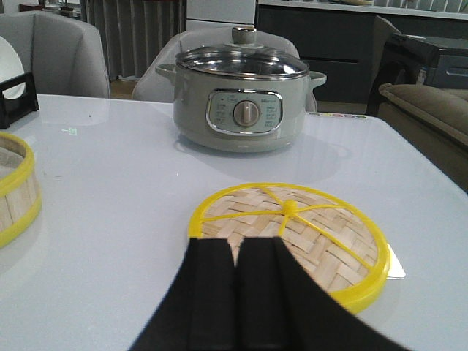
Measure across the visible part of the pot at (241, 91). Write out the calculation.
True size ≈ 25.9 cm
Edges: (177, 54), (297, 134)
Size in pixels = √((297 - 177)² + (134 - 54)²) = 144 px
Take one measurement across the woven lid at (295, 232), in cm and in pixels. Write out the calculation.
True size ≈ 21.6 cm
Edges: (212, 195), (387, 273)
Size in pixels = √((387 - 212)² + (273 - 195)²) = 192 px
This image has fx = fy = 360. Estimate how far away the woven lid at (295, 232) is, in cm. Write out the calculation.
Depth = focal length · true size / size in pixels = 360 · 21.6 / 192 = 40.5 cm
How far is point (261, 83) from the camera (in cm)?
55.9
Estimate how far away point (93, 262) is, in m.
0.371
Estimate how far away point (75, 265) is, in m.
0.367
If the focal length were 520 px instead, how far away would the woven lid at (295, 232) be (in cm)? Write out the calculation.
Depth = focal length · true size / size in pixels = 520 · 21.6 / 192 = 58.5 cm
